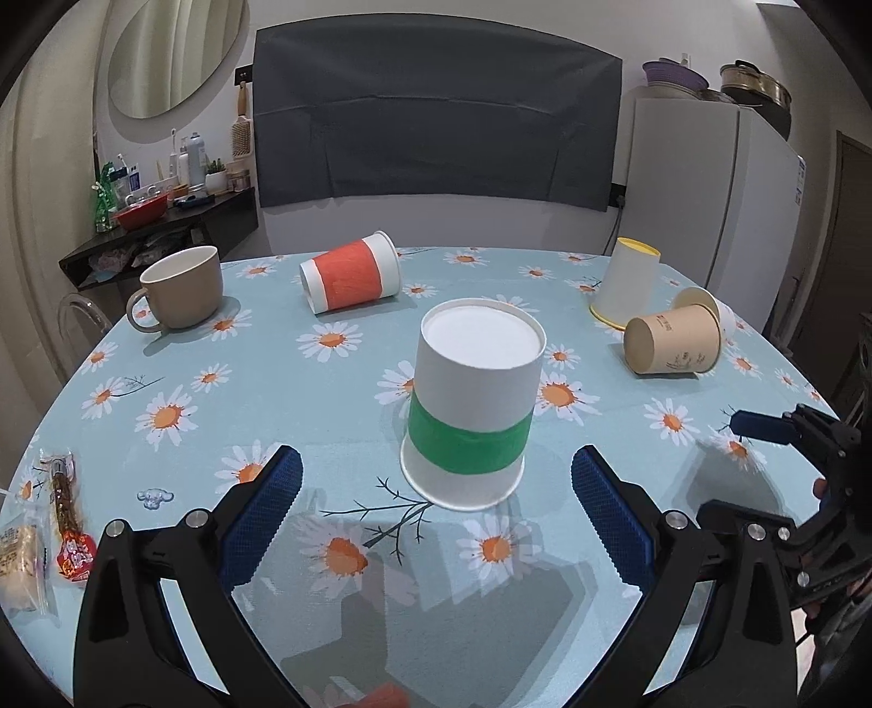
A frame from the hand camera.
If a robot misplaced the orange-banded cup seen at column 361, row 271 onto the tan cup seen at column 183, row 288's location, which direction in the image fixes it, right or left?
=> Right.
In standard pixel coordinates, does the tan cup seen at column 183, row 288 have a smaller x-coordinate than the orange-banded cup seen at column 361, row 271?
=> Yes.
